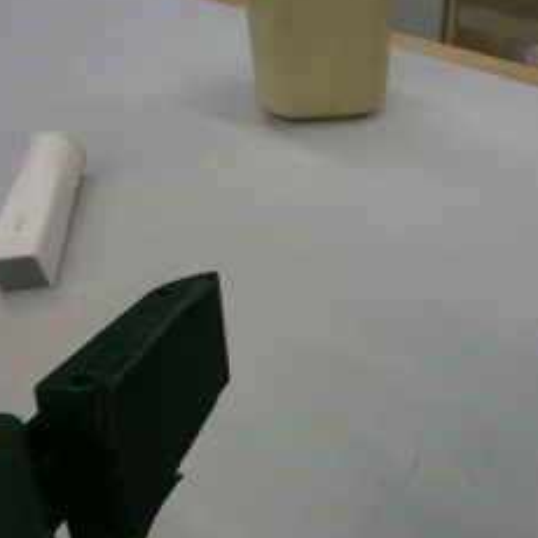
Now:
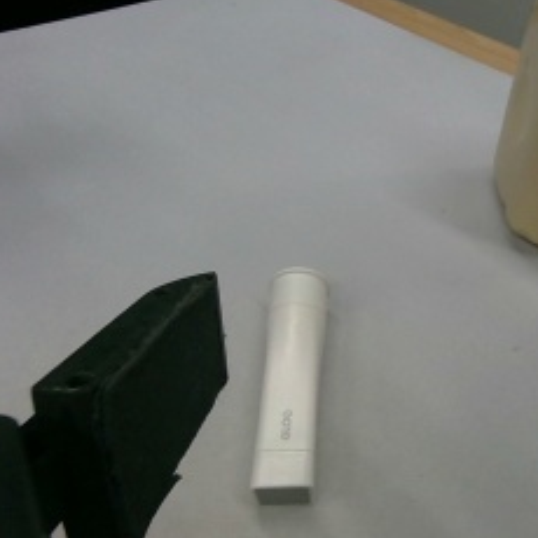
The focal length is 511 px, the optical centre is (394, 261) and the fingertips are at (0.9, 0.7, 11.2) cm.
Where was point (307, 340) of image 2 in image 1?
[50, 174]
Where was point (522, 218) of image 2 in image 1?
[266, 95]
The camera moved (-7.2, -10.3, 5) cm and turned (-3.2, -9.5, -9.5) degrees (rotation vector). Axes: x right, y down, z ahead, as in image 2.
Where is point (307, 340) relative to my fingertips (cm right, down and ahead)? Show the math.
Match in image 1: (50, 174)
Lens distortion: small
Corrected for the turn = (50, 174) rotated by (3.2, 9.5, 9.5) degrees = (177, 108)
Shift in y = 108 - 340 = -232 px
Pixels from centre = 108 - 261 = -153 px
Depth = (focal length * move down - pixels from centre * move ahead) / shift = (511 * (-10.3) - (-153) * 5) / (-232) = (-5263.3 - (-765)) / (-232) = -4498.3 / (-232) = 19.4 cm
Right of the camera = (x - centre x) * depth / focal length = (307 - 394) * 19.4 / 511 = -3.3 cm
Down from the camera = (y - centre y) * depth / focal length = (340 - 261) * 19.4 / 511 = 3.0 cm
Offset = (right, down, depth) - fingertips = (-3.3, 3.0, 19.4) - (0.9, 0.7, 11.2) = (-4.2, 2.3, 8.2) cm
Would the fingertips close on that exact spot? no
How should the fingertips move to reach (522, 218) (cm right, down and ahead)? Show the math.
Match in image 1: (266, 95)
Lens distortion: small
Corrected for the turn = (266, 95) rotated by (3.2, 9.5, 9.5) degrees = (382, 55)
Shift in y = 55 - 218 = -163 px
Pixels from centre = 55 - 261 = -206 px
Depth = (focal length * move down - pixels from centre * move ahead) / shift = (511 * (-10.3) - (-206) * 5) / (-163) = (-5263.3 - (-1030)) / (-163) = -4233.3 / (-163) = 26.0 cm
Right of the camera = (x - centre x) * depth / focal length = (522 - 394) * 26.0 / 511 = 6.5 cm
Down from the camera = (y - centre y) * depth / focal length = (218 - 261) * 26.0 / 511 = -2.2 cm
Offset = (right, down, depth) - fingertips = (6.5, -2.2, 26.0) - (0.9, 0.7, 11.2) = (5.6, -2.9, 14.8) cm
Would the fingertips close on that exact spot? no
